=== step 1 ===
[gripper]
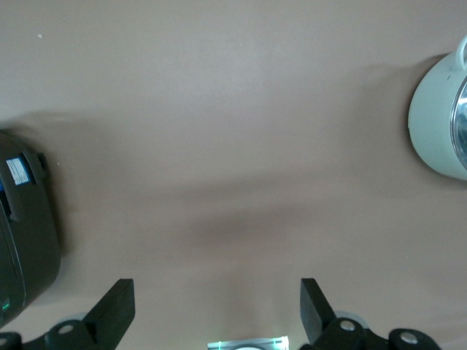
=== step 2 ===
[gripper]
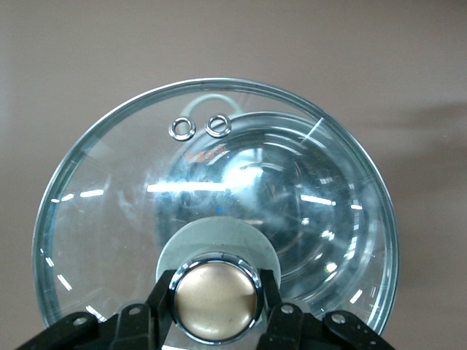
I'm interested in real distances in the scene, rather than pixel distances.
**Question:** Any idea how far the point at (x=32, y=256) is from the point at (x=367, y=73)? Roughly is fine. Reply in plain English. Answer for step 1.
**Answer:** It's about 28 inches.

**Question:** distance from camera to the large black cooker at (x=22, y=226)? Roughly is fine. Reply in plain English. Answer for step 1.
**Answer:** The depth is 19 inches.

